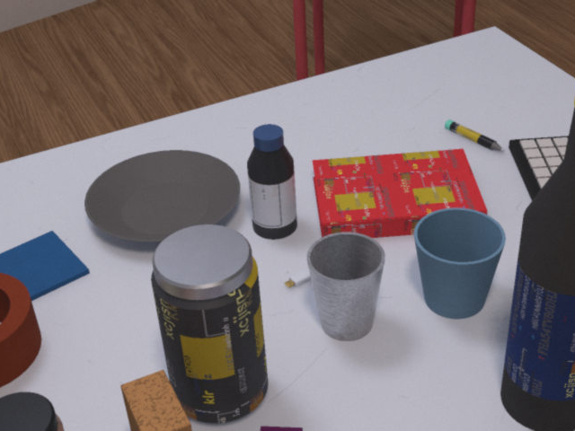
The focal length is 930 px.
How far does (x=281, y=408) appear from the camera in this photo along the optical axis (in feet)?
2.58

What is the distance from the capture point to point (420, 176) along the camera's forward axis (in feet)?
3.29

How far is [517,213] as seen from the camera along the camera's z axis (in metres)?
0.98

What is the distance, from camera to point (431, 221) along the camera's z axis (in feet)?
2.83

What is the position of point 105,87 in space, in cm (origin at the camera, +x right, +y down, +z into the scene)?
(-52.3, -36.8, 268.4)

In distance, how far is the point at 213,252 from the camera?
2.337 feet

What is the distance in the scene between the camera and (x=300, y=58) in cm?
217.3

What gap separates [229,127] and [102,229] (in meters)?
0.25

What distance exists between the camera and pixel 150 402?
2.249ft

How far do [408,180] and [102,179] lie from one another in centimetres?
33.5

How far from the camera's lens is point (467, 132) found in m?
1.09

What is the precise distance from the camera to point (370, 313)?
831 mm

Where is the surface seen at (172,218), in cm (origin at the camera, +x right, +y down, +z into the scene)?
(-12.3, 0.3, 99.8)

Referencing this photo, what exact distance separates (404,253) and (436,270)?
0.12 meters

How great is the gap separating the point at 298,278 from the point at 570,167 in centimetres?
34.3

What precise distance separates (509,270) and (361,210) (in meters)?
0.16

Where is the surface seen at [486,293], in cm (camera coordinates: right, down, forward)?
(18.2, 7.1, 85.1)
